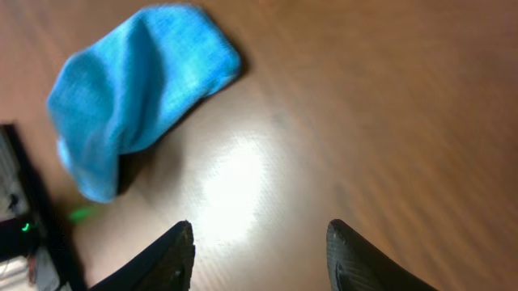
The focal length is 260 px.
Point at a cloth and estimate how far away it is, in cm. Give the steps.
Location: (163, 61)
Edges: (87, 47), (168, 128)
Size in the image = √((168 − 87)² + (128 − 47)²) = 115 px
Actual size ≈ 13.2 cm
Depth = focal length × actual size ÷ size in the image = 260 × 13.2 ÷ 115 = 29.8 cm
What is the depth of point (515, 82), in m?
0.165
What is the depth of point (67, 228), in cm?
40.4
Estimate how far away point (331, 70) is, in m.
0.215
